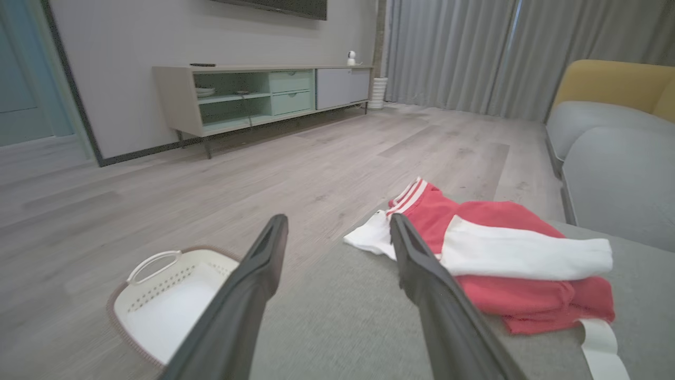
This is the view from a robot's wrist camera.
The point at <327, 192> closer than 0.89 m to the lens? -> No.
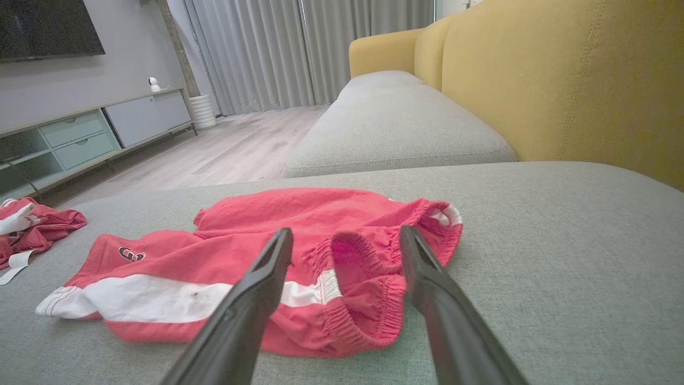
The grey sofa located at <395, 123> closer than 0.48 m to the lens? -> No.
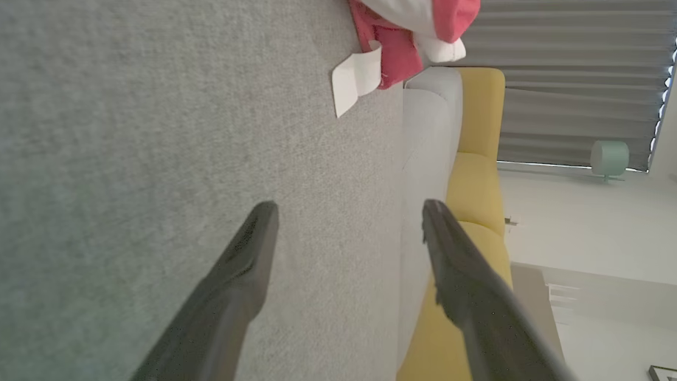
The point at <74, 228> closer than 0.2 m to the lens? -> Yes.
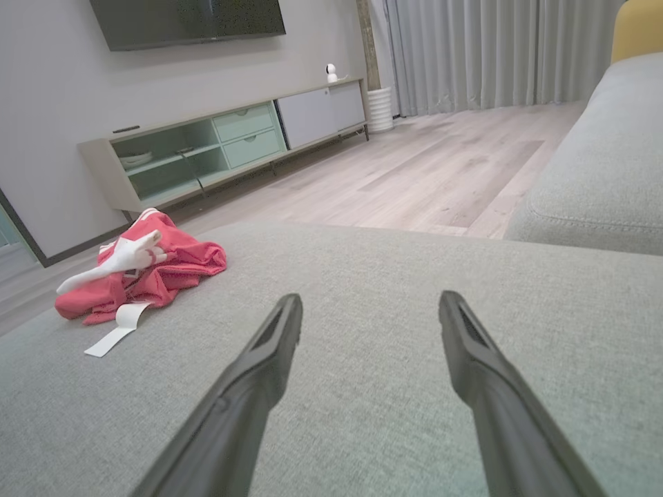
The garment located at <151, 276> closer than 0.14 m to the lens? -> No.
